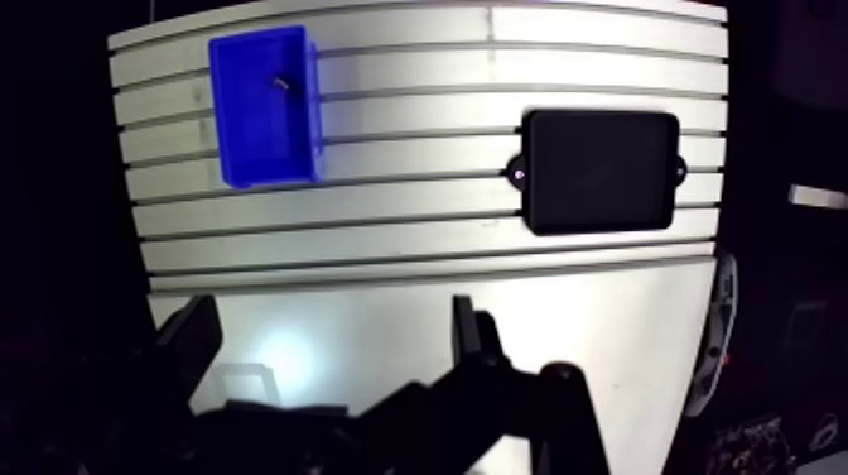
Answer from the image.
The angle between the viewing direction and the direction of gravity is 17°.
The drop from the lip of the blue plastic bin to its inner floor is 2.8 inches.
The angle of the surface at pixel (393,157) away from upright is 90°.
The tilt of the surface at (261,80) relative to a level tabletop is 1°.
